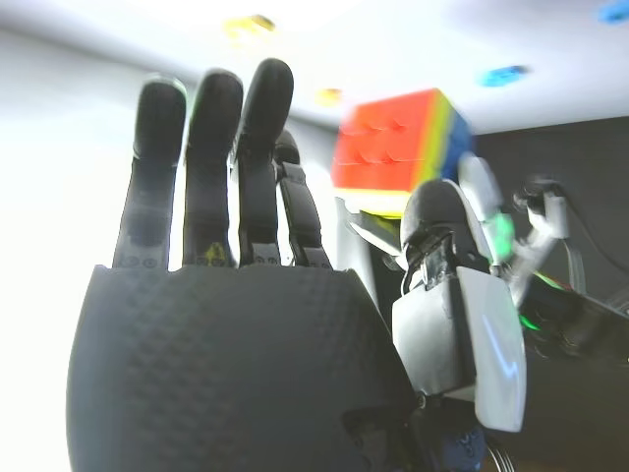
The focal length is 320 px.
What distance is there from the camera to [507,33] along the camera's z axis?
0.295 metres

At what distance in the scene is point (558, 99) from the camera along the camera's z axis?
1.685 feet

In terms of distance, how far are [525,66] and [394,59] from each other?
176 millimetres

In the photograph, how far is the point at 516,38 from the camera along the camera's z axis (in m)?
0.304

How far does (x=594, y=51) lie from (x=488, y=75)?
113 millimetres

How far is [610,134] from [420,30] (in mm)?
680

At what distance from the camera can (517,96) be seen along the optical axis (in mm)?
491

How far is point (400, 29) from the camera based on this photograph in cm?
28.0

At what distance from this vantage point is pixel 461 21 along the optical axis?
10.64 inches

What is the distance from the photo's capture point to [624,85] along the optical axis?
44.2 centimetres

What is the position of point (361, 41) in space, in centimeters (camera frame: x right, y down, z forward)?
(4.4, -20.8, 30.1)

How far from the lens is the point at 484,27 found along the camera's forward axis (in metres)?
0.280

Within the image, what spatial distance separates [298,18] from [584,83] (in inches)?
17.80

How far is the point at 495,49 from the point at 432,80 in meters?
0.091

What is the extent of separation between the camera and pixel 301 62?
336mm

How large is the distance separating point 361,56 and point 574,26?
207 millimetres

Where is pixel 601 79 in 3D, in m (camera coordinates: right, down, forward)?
(0.411, -0.251, 0.418)

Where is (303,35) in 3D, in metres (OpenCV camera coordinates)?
(-0.012, -0.203, 0.285)
